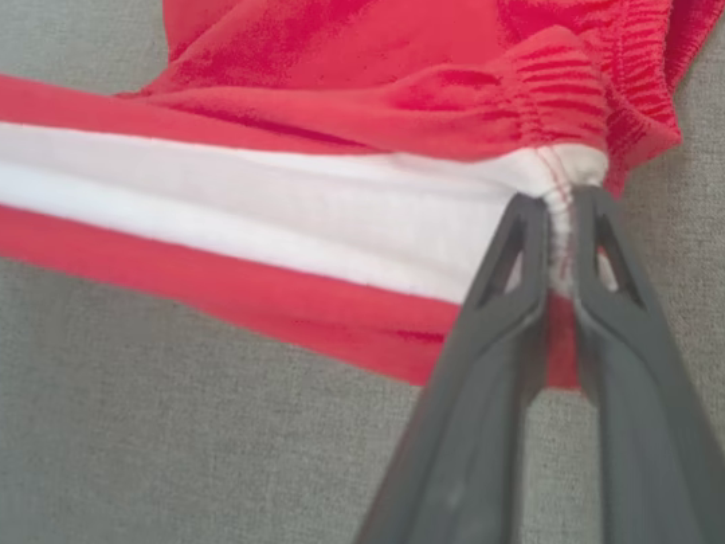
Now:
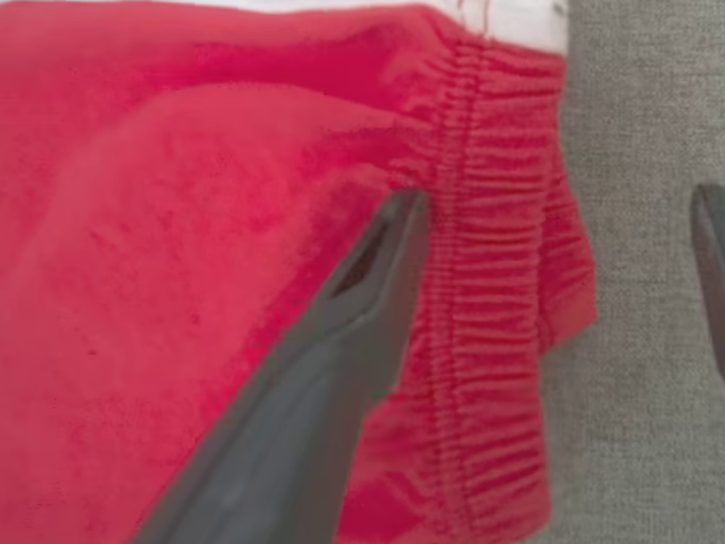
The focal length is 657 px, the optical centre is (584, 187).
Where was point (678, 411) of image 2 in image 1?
out of view
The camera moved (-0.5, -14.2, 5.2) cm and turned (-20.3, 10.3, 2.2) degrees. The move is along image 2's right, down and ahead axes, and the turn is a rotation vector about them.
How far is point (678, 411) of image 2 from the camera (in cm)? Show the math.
Match in image 1: out of view, so can't triangulate
Estimated depth ~ 14.8 cm
